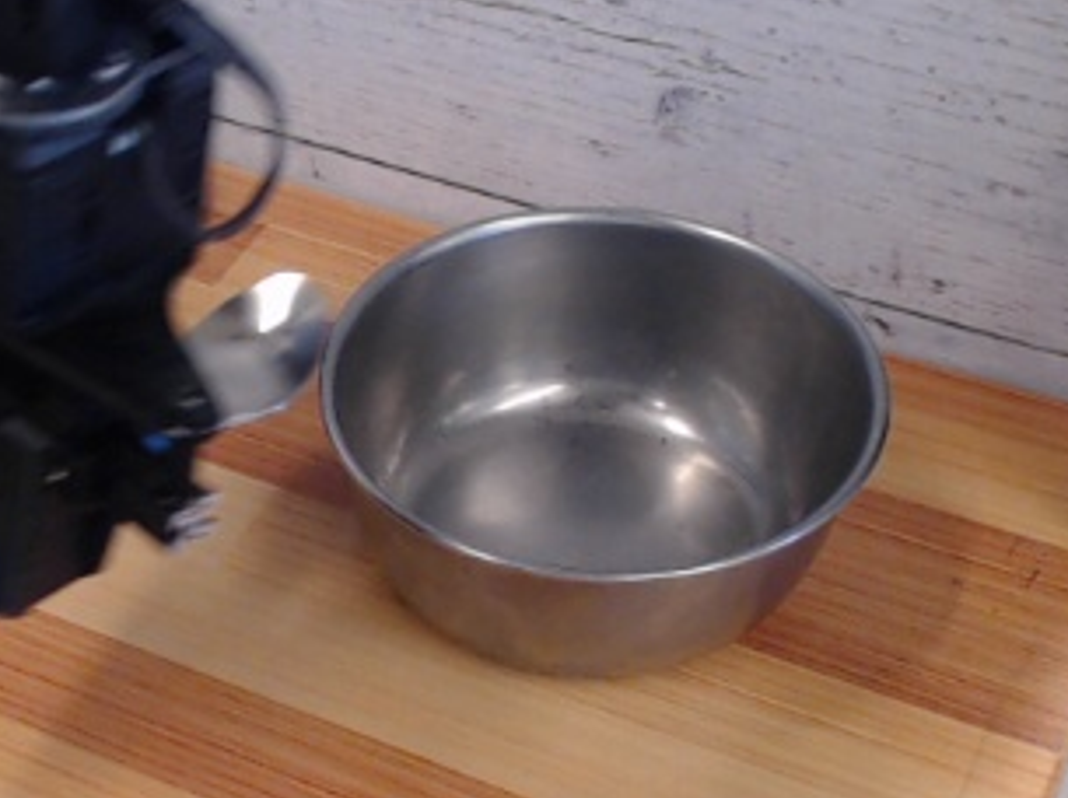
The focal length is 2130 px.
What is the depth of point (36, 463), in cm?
37.2
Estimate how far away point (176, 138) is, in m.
0.37
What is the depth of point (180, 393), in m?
0.36
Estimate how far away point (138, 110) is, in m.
0.35
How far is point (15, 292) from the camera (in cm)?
36.0
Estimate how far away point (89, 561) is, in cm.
41.5
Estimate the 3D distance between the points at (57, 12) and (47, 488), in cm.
8.6
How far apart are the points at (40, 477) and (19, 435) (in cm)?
0.8
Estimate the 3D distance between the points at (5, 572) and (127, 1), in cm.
11.3
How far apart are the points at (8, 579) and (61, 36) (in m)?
0.11
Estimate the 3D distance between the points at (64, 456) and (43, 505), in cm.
1.1
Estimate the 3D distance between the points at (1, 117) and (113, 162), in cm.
3.0
